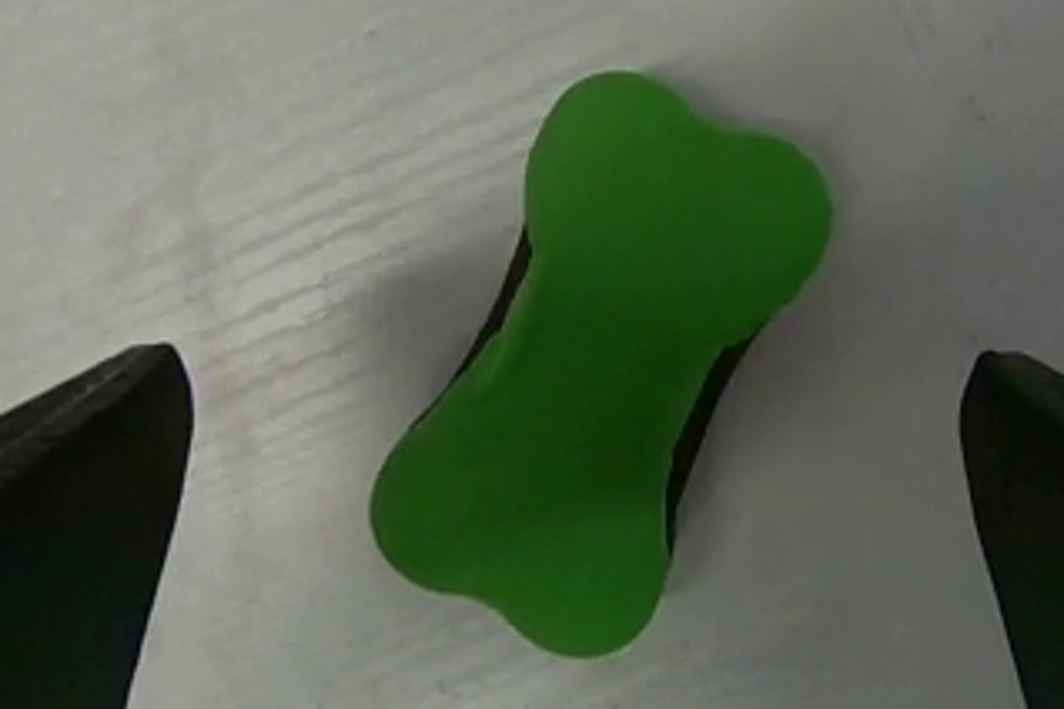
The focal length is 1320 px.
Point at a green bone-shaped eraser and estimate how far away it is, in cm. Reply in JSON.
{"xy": [600, 366], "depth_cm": 16.5}
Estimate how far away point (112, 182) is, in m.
0.19
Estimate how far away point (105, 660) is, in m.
0.12
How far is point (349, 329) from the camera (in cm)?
18.9
